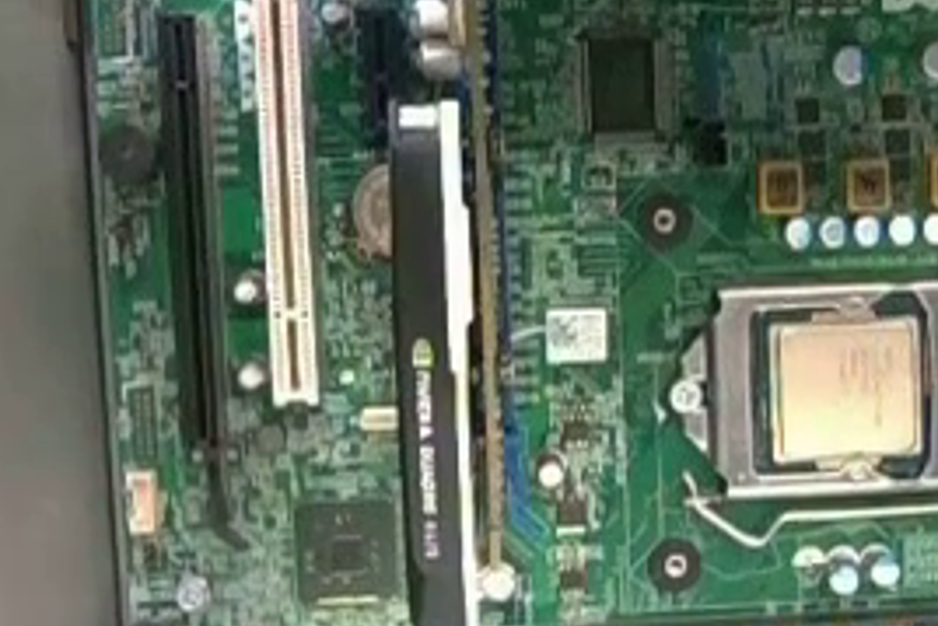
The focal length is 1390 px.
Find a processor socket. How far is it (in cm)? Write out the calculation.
Location: (831, 393)
Endpoints: (841, 285), (841, 494)
Size in pixels = 494 − 285 = 209 px
True size ≈ 4.5 cm
Depth = focal length × true size ÷ size in pixels = 1390 × 4.5 ÷ 209 = 29.9 cm
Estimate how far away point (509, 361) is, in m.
0.298
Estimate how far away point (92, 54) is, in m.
0.291
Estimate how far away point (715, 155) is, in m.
0.291
